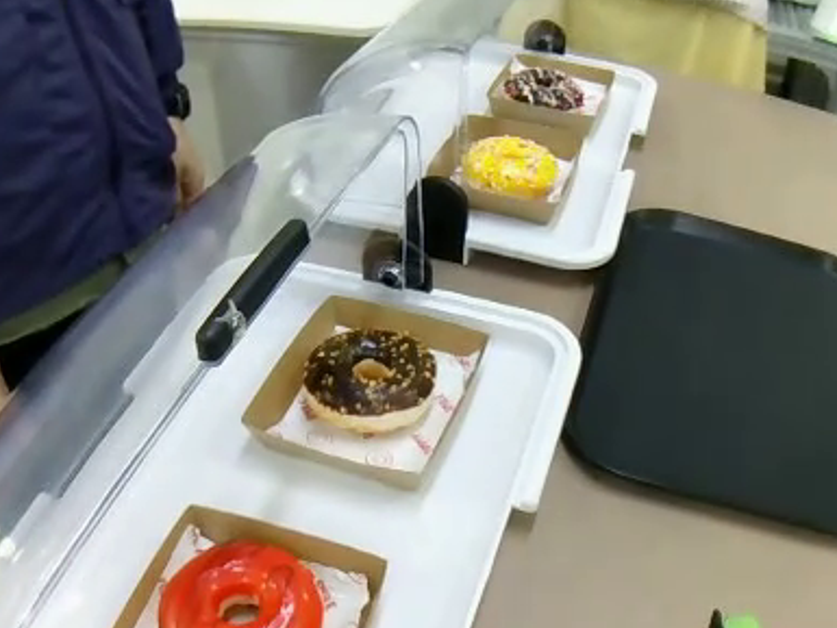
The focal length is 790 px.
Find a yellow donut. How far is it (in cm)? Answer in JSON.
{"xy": [507, 166], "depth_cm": 73.2}
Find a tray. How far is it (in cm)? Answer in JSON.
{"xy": [579, 237], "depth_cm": 70.4}
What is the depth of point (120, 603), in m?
0.443
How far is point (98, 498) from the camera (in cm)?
27.4
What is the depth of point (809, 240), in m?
0.734
